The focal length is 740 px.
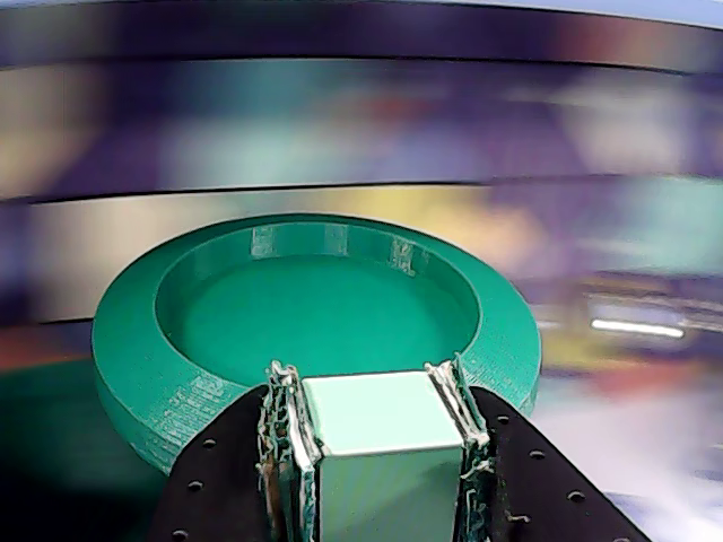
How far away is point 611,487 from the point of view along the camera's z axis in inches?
14.45

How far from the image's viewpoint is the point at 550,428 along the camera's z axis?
16.27 inches

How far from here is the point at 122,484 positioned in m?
0.34

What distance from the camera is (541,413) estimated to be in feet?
1.40
